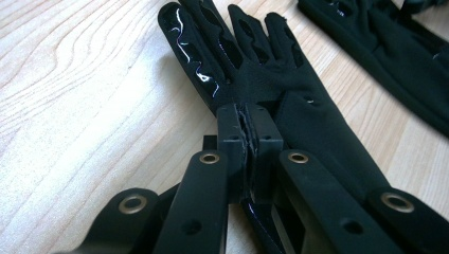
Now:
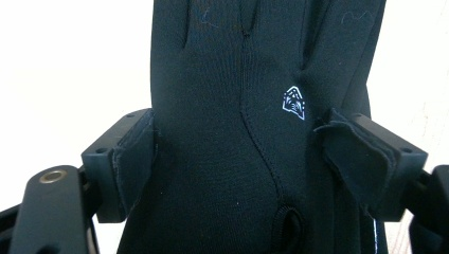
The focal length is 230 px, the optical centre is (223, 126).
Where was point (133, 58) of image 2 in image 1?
[143, 29]
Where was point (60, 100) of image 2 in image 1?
[69, 39]
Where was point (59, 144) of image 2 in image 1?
[57, 74]
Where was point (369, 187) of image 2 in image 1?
on the gripper
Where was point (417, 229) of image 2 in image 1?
on the gripper
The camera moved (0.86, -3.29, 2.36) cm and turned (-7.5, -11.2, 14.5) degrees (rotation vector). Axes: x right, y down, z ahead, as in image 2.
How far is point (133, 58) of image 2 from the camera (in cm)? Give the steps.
Match in image 1: (143, 29)
Lens distortion: small
With the camera's turn undone = (143, 29) rotated by (7.5, 11.2, -14.5) degrees = (162, 17)
Disparity in y = 17 − 58 = -41 px
Pixels from centre = 17 − 126 = -109 px
Depth = (focal length × move down − pixels from centre × move ahead) ÷ disparity = (230 × (-3.29) − (-109) × 2.36) ÷ (-41) = (-756.7 − (-257.24)) ÷ (-41) = -499.46 ÷ (-41) = 12.2 cm
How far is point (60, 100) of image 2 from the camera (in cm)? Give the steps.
Match in image 1: (69, 39)
Lens distortion: small
With the camera's turn undone = (69, 39) rotated by (7.5, 11.2, -14.5) degrees = (103, 49)
Disparity in y = 49 − 100 = -51 px
Pixels from centre = 49 − 126 = -77 px
Depth = (focal length × move down − pixels from centre × move ahead) ÷ disparity = (230 × (-3.29) − (-77) × 2.36) ÷ (-51) = (-756.7 − (-181.72)) ÷ (-51) = -574.98 ÷ (-51) = 11.3 cm
